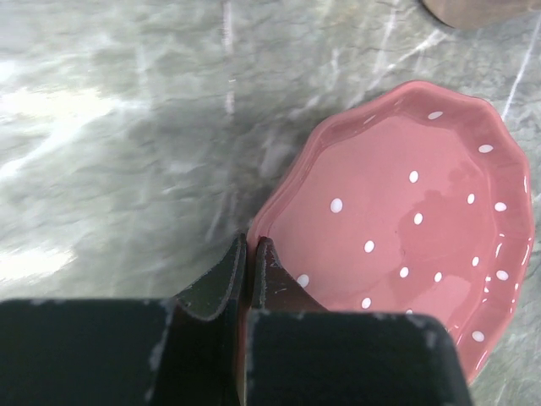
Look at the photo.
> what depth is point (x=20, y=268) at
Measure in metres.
~0.129 m
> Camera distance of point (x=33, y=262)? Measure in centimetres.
~13.0 cm
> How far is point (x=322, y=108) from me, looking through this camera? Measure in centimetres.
~16.3 cm
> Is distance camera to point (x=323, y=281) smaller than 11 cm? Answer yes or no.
No
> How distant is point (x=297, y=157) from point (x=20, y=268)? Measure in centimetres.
~12.1 cm
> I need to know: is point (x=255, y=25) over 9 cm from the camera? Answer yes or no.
Yes
